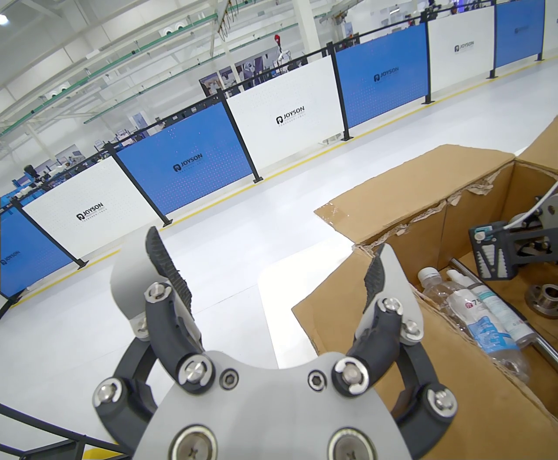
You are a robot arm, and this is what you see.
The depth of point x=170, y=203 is 279 centimeters.
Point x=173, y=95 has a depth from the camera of 770 centimeters.
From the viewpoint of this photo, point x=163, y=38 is 639 centimeters away.
